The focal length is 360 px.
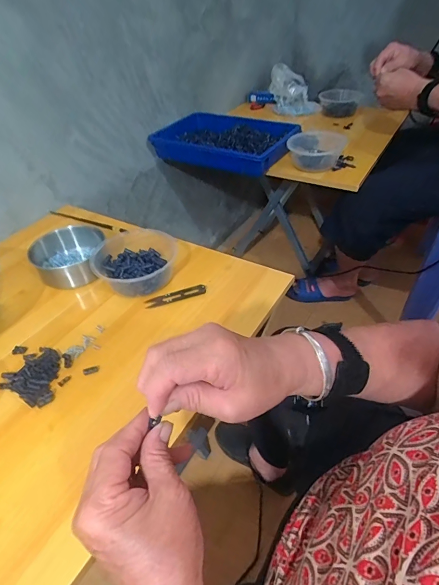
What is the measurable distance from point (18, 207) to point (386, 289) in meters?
1.025

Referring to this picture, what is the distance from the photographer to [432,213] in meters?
0.779

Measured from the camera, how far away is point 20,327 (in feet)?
1.864

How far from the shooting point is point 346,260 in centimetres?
96.3

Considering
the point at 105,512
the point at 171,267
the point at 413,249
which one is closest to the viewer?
the point at 105,512

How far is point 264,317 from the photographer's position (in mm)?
557

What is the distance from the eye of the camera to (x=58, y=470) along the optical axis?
393mm

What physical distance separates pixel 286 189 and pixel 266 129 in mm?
191

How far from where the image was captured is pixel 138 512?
0.197 meters

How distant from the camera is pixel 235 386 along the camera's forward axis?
0.230 meters

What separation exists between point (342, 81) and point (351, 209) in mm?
379

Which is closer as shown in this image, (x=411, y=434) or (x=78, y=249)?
(x=411, y=434)

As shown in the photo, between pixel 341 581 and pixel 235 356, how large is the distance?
14.8 cm

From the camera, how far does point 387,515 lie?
21.0cm

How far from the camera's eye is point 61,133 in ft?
2.495

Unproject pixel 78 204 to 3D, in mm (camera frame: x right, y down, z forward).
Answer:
(-330, -206, 846)

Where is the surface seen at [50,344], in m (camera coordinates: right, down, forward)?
(-0.245, 0.076, 0.519)

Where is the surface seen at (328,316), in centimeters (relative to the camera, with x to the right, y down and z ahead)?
(35.3, 7.7, 113.9)

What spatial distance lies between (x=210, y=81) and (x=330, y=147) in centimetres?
39.8

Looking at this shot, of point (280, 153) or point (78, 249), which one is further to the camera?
point (280, 153)

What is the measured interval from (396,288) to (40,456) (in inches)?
41.51

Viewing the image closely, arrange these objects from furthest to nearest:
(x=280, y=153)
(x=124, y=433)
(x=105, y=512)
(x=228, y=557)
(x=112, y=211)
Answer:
(x=112, y=211) > (x=280, y=153) > (x=228, y=557) > (x=124, y=433) > (x=105, y=512)

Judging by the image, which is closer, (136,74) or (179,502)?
(179,502)
